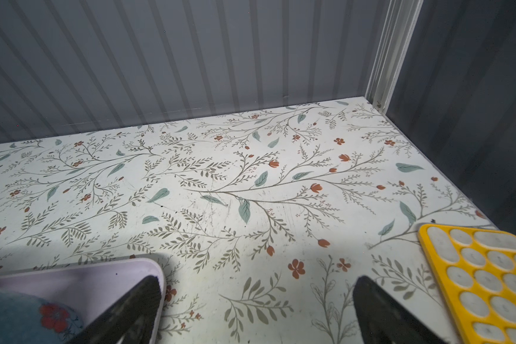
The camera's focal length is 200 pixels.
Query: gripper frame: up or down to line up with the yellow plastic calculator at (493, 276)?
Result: down
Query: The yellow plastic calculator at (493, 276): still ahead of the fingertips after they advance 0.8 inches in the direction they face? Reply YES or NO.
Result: YES
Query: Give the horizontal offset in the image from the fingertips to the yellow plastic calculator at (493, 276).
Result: right: 7.7 inches
